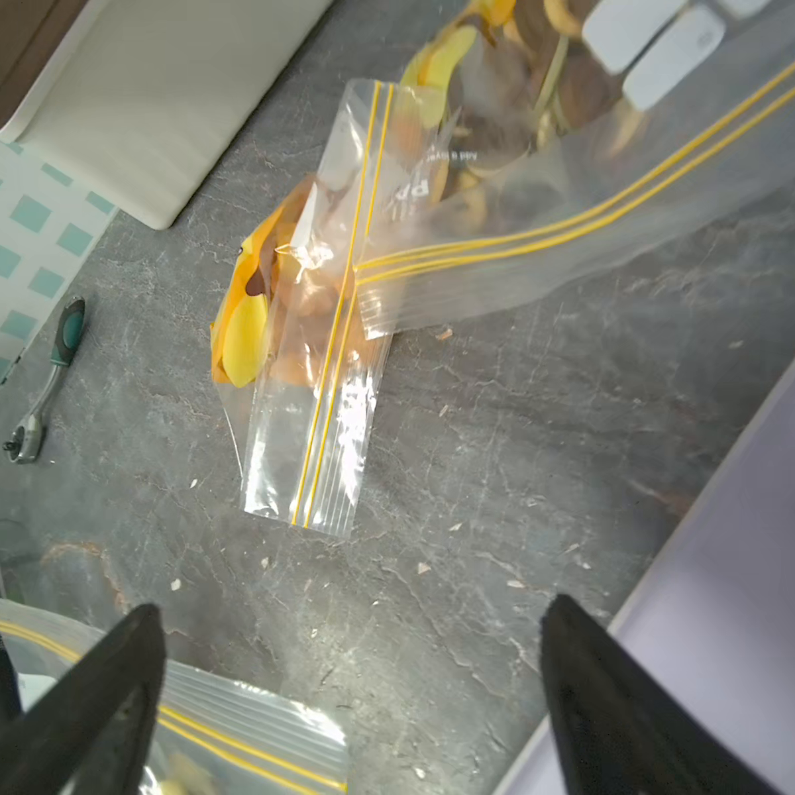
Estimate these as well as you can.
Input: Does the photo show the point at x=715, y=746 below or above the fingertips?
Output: below
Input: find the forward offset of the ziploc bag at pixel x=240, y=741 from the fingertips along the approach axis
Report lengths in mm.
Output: approx. 22 millimeters
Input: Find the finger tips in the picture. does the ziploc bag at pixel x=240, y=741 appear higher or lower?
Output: lower
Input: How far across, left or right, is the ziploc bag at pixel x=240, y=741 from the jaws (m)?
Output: left 0.037 meters
